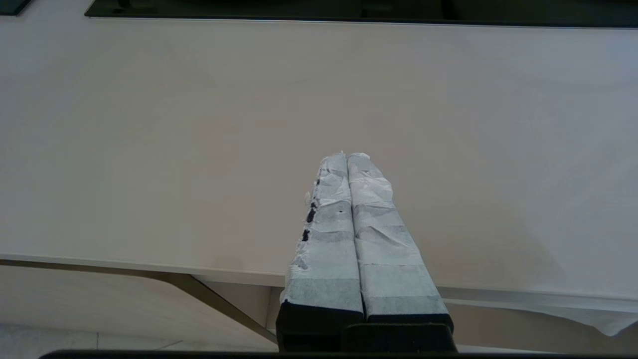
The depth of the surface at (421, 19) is 35.9 cm.
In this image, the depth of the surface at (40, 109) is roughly 30.9 cm.
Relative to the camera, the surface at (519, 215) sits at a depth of 24.1 cm.
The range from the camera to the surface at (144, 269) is 23.2 cm.
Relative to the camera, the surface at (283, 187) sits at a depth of 25.9 cm.
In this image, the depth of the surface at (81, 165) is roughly 27.5 cm.
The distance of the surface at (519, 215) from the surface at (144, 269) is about 27.9 cm.
